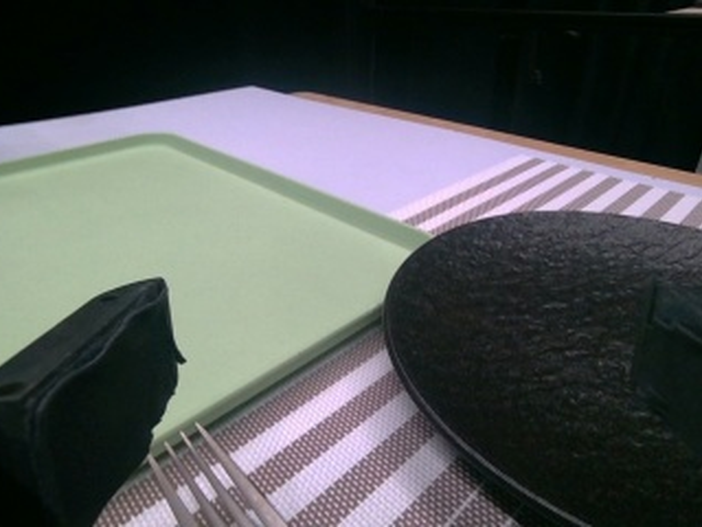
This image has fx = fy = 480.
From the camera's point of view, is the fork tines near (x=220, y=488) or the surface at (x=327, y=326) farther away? My answer is the surface at (x=327, y=326).
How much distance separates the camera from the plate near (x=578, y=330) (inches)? It's roughly 8.0 in from the lens.
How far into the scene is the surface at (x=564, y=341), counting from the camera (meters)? 0.197 m or so.
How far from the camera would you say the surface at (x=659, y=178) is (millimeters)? Roughly 385 mm.
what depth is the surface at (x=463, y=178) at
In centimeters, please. Depth: 39.3 cm.
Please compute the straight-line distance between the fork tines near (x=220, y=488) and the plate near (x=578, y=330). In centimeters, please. My estimate is 15.5 cm.
